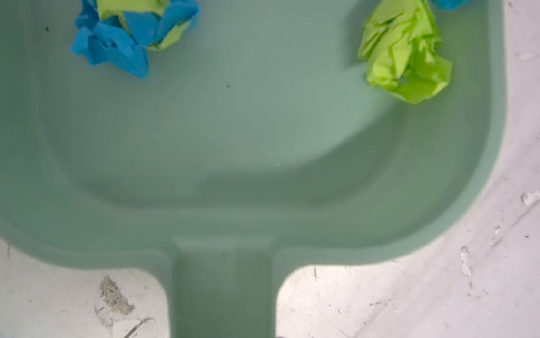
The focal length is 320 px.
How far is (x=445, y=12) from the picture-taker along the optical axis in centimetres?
9.9

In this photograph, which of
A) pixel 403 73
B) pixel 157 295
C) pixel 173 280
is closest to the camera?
pixel 173 280

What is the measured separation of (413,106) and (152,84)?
83mm

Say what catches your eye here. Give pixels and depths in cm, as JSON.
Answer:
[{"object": "pale green dustpan", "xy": [224, 131], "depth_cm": 10.5}]

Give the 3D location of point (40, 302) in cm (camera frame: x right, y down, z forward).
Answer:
(-10.2, 5.6, 13.0)

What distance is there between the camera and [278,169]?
0.354 ft

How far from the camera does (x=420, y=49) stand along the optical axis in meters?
0.098

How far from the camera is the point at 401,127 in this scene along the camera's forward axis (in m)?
0.109

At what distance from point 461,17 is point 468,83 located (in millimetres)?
17

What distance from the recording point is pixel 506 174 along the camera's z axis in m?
0.136

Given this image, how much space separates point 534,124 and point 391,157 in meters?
0.064

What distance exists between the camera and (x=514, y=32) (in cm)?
12.7

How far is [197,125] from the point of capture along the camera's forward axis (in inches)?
4.07

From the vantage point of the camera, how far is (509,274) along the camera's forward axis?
14.3 centimetres

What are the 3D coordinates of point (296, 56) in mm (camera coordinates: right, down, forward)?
(7, -33, 105)

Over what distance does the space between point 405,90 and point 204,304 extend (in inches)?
3.15

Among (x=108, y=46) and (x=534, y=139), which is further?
(x=534, y=139)
